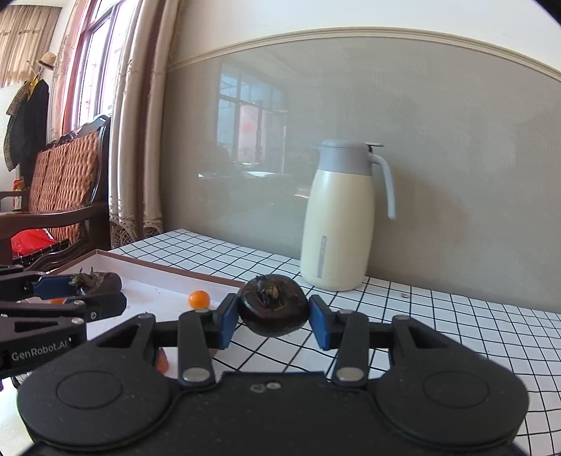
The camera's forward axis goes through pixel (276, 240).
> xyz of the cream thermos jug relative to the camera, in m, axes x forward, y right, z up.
(0.436, 0.111, 0.043)
